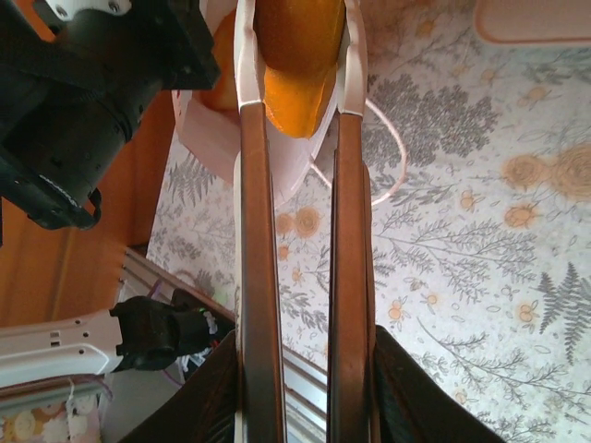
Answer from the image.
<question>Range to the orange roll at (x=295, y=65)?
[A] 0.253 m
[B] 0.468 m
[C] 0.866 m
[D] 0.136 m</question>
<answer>D</answer>
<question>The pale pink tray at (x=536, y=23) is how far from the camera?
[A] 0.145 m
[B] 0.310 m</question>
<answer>B</answer>
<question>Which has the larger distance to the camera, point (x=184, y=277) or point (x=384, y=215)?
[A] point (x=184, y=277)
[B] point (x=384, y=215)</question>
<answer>A</answer>
